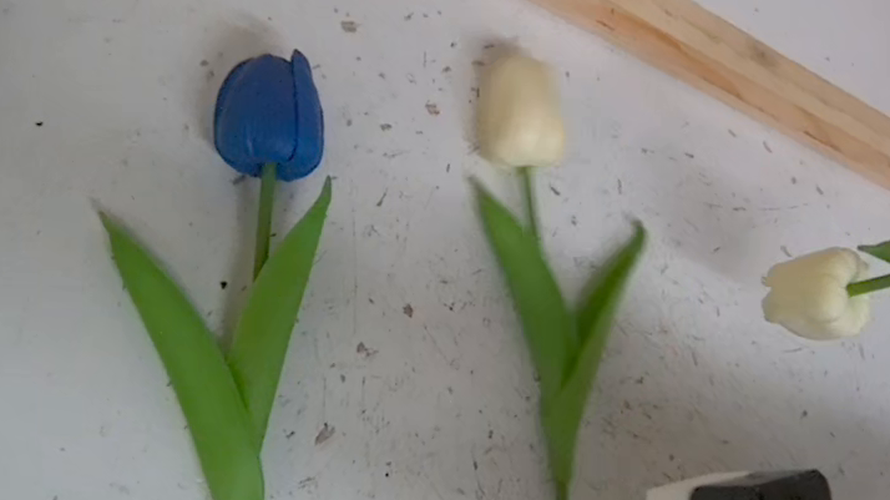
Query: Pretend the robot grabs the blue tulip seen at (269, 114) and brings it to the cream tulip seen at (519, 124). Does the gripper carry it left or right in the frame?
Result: right
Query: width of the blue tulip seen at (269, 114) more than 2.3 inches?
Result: no
